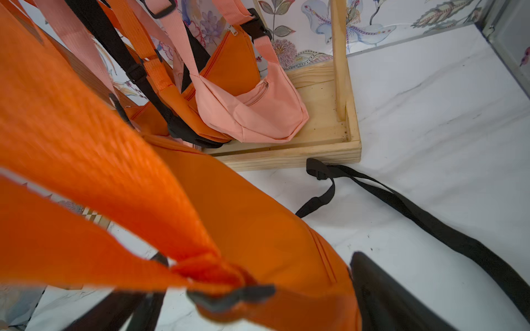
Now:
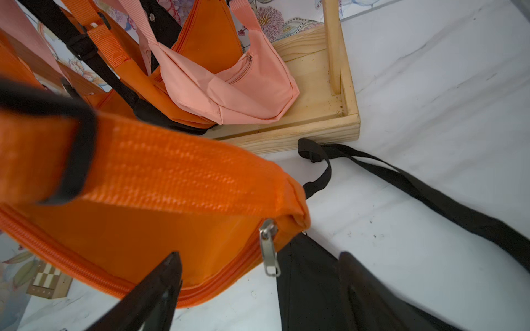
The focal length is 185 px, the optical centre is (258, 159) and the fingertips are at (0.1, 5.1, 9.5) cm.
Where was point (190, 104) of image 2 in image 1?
[219, 125]
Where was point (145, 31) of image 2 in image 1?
[190, 65]
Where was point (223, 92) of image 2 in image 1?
[245, 115]
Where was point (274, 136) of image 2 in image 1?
[285, 154]
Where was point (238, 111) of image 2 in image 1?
[257, 131]
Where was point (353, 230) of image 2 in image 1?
[352, 242]
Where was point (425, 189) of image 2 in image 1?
[416, 210]
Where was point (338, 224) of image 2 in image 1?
[339, 237]
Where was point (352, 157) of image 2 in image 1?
[353, 177]
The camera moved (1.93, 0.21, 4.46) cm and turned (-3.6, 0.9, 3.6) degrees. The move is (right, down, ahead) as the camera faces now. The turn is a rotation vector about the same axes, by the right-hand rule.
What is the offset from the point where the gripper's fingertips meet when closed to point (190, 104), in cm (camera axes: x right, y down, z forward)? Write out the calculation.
Match in image 1: (219, 125)
Lens distortion: small
With the camera's turn undone = (219, 125) rotated by (3.6, -0.9, -3.6) degrees = (213, 115)
Disparity in x = 213 − 190 = 23 px
Pixels from centre = 213 − 258 = -45 px
Depth = (focal length × move right − pixels from centre × move ahead) ÷ disparity = (185 × 1.93 − (-45) × 4.46) ÷ 23 = (357.05 − (-200.7)) ÷ 23 = 557.75 ÷ 23 = 24.2 cm
Right of the camera ≈ -8.9 cm
Down from the camera ≈ -6.6 cm
Offset = (right, down, depth) − fingertips = (-8.9, -6.6, 24.2) − (0.1, 5.1, 9.5) = (-9.0, -11.7, 14.7) cm
If I closed now, would that point be between the fingertips? no
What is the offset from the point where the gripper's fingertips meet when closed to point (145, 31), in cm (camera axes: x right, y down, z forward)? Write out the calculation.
Match in image 1: (190, 65)
Lens distortion: small
With the camera's turn undone = (190, 65) rotated by (3.6, -0.9, -3.6) degrees = (178, 54)
Disparity in x = 178 − 145 = 33 px
Pixels from centre = 178 − 258 = -80 px
Depth = (focal length × move right − pixels from centre × move ahead) ÷ disparity = (185 × 1.93 − (-80) × 4.46) ÷ 33 = (357.05 − (-356.8)) ÷ 33 = 713.85 ÷ 33 = 21.6 cm
Right of the camera ≈ -13.2 cm
Down from the camera ≈ -13.9 cm
Offset = (right, down, depth) − fingertips = (-13.2, -13.9, 21.6) − (0.1, 5.1, 9.5) = (-13.3, -19.0, 12.1) cm
If I closed now, would that point be between the fingertips? no
